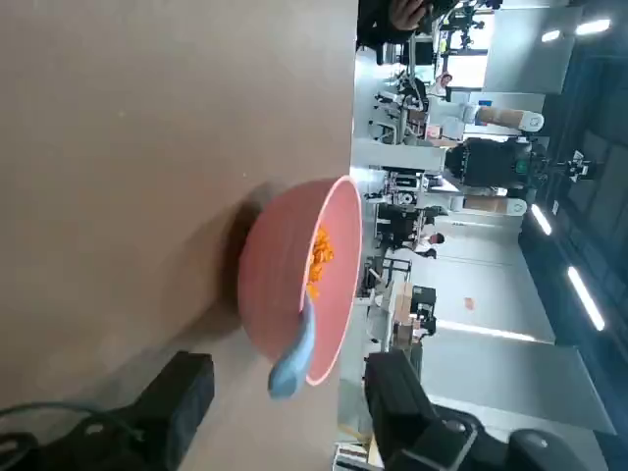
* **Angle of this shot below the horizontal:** 16°
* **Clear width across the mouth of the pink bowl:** 12.8 cm
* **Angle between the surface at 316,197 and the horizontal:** 71°
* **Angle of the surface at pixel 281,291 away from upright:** 17°
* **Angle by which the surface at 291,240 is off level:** 70°
